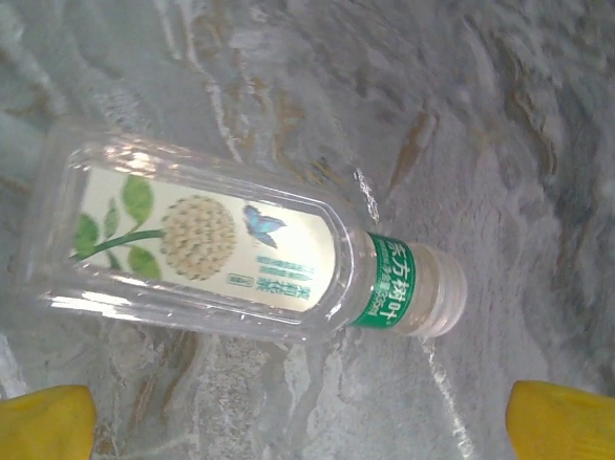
Which direction, left or right, aligns the end effector with the white-capped bottle @ [146, 231]?
Answer: Left.
If I'm looking through this camera, how far away is the white-capped bottle @ [146, 231]?
Answer: Approximately 11.4 cm.
How far ahead of the fingertips, in the direction they point, is the green label @ [396, 266]?
Answer: Approximately 7.3 cm.
Do you need to move left to be aligned with the green label @ [396, 266]? Reply YES or NO.
Answer: NO.
Need the vertical delta between the gripper's pointing axis and the white-capped bottle @ [146, 231] in gripper coordinates.
Answer: Up: 2.8 cm.
